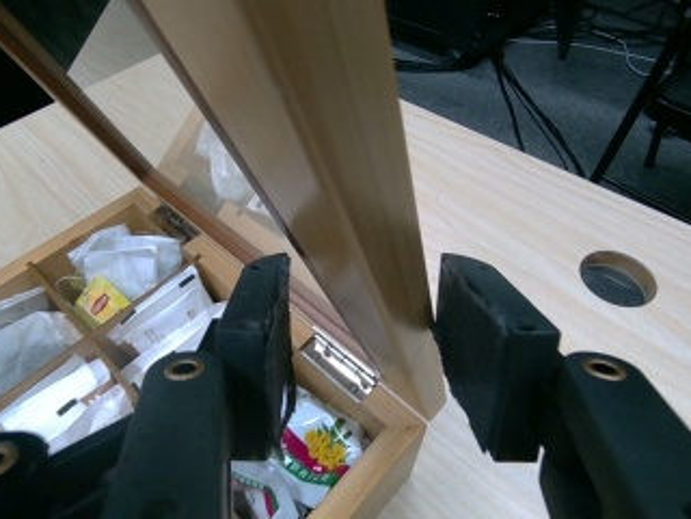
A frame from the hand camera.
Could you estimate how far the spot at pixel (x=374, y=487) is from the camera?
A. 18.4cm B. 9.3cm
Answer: A.
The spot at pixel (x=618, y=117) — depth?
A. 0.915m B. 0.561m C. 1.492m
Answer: C.
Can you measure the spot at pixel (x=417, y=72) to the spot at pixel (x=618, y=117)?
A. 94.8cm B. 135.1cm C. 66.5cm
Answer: C.
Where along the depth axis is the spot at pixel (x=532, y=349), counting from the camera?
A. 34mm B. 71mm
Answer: B.
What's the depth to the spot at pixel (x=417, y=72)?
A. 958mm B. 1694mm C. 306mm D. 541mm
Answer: B.
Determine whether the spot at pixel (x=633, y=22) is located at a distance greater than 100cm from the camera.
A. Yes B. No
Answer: A.
